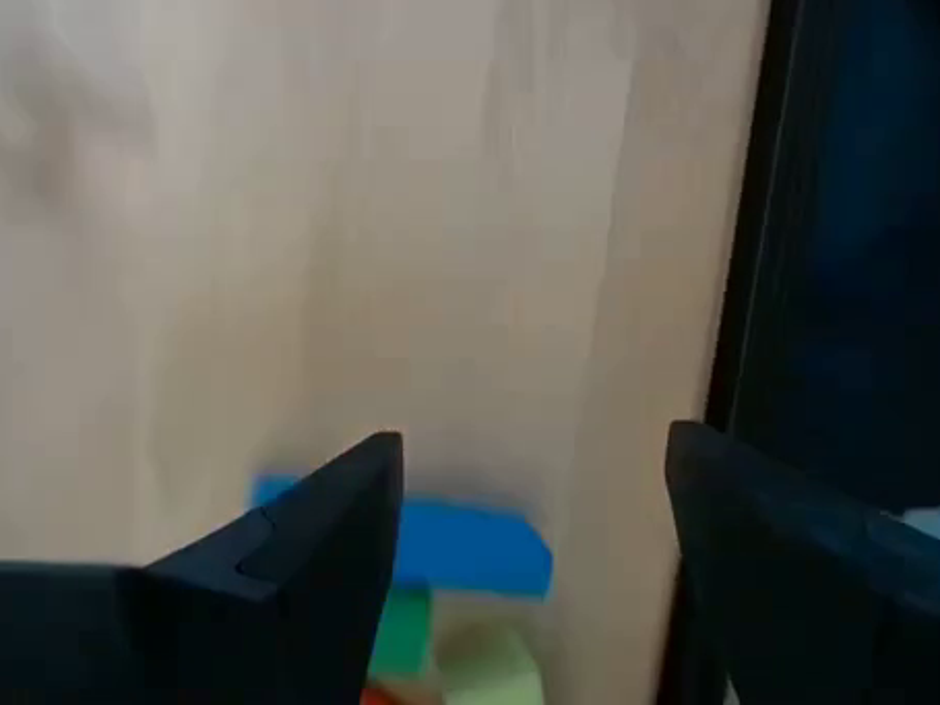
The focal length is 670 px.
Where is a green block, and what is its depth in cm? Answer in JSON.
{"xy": [486, 660], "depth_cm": 22.8}
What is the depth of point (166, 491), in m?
0.21
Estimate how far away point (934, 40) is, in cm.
24.5
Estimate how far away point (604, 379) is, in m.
0.24
